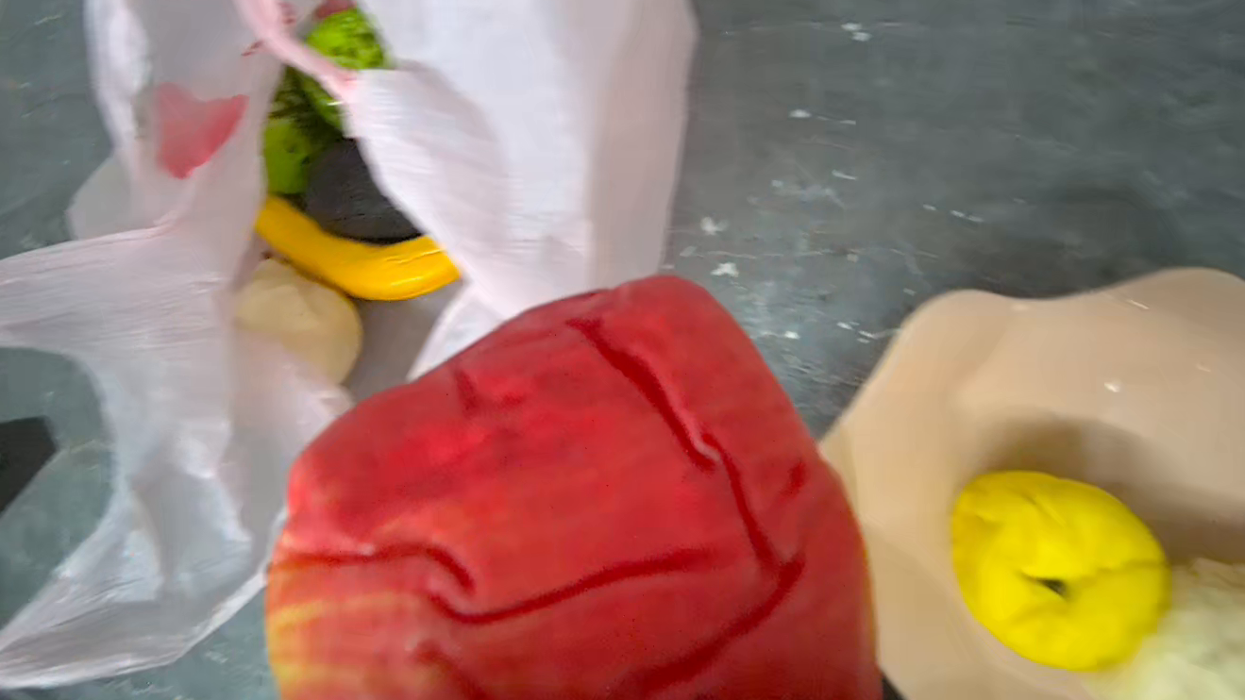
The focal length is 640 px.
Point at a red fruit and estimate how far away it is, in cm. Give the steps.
Pixel: (580, 540)
Opposite edges: (274, 552), (864, 552)
Apparent span = 864 − 274 = 590 px
Real span ≈ 6.1 cm
Depth = focal length × real span ÷ apparent span = 640 × 6.1 ÷ 590 = 6.6 cm
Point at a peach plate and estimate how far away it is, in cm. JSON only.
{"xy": [1112, 344], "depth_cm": 26.1}
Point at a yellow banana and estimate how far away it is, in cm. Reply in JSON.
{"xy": [366, 271], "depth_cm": 35.4}
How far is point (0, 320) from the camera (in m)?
0.222
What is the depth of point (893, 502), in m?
0.285
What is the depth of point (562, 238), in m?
0.199
